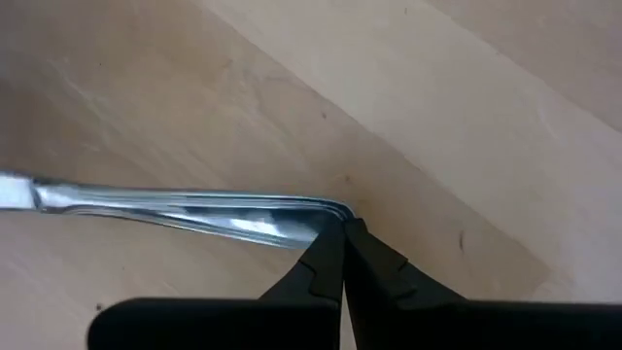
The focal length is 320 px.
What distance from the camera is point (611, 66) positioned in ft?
0.267

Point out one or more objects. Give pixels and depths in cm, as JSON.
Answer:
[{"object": "handle", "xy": [215, 219], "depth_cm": 9.5}]

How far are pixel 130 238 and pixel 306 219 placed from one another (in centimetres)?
5.8

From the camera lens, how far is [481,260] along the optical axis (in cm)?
8.8

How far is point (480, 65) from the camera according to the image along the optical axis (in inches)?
3.35

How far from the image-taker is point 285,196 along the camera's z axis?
91 mm

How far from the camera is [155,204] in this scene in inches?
3.79

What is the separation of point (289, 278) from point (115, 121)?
0.248ft

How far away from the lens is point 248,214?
9.4 centimetres

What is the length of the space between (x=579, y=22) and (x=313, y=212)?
0.286 ft

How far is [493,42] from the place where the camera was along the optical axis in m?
0.084

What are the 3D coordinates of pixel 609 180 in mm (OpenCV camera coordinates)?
(80, 1, 83)

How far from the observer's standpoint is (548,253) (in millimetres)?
86

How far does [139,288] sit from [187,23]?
0.276 feet

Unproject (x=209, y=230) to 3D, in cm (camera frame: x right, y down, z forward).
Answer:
(-3.2, 1.7, 9.6)
